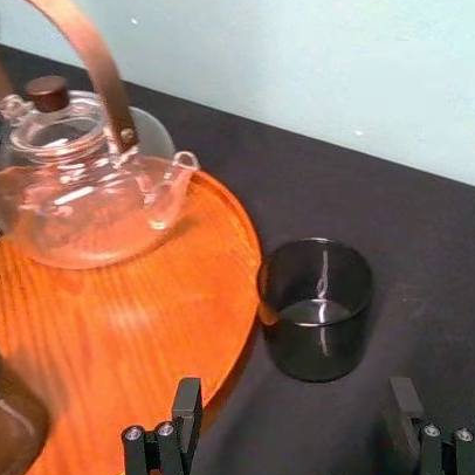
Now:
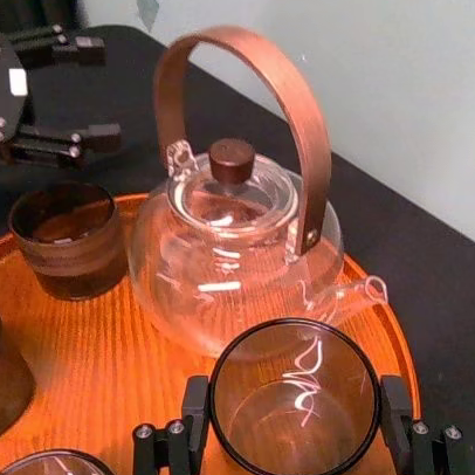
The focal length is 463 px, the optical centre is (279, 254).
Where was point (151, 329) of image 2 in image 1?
[31, 264]
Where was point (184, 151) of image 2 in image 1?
[14, 102]
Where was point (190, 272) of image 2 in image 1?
[44, 193]
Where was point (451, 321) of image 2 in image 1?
[292, 197]
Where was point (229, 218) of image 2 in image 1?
[63, 139]
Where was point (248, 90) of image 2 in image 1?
hidden
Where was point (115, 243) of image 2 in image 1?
out of view
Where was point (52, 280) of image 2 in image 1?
out of view
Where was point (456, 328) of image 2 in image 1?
[297, 200]
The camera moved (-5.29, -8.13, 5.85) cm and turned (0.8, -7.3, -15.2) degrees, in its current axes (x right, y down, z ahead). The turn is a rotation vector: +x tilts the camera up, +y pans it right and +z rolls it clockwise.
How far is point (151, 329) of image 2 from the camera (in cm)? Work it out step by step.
Same point in image 1: (31, 264)
Lens distortion: small
Without the rotation = (31, 264) rotated by (-0.8, 7.3, 15.2) degrees = (107, 215)
Shift in y = 215 − 329 = -114 px
Pixels from centre = 215 − 254 = -39 px
Depth = (focal length × move down − pixels from centre × move ahead) ÷ shift = (463 × (-8.13) − (-39) × 5.85) ÷ (-114) = (-3764.19 − (-228.15)) ÷ (-114) = -3536.04 ÷ (-114) = 31.0 cm
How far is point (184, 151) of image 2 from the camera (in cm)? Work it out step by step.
Same point in image 1: (14, 102)
Lens distortion: small
Without the rotation = (14, 102) rotated by (-0.8, 7.3, 15.2) degrees = (132, 64)
Shift in y = 64 − 151 = -87 px
Pixels from centre = 64 − 254 = -190 px
Depth = (focal length × move down − pixels from centre × move ahead) ÷ shift = (463 × (-8.13) − (-190) × 5.85) ÷ (-87) = (-3764.19 − (-1111.5)) ÷ (-87) = -2652.69 ÷ (-87) = 30.5 cm
